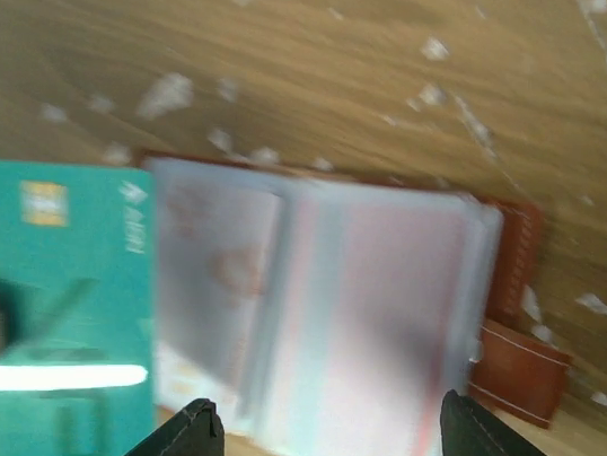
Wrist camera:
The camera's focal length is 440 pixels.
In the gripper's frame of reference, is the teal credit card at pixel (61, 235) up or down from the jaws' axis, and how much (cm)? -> 2.9 cm up
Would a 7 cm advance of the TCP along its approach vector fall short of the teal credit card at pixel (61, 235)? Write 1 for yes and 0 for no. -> 0
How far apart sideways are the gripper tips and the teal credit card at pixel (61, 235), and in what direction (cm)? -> 7.2 cm left
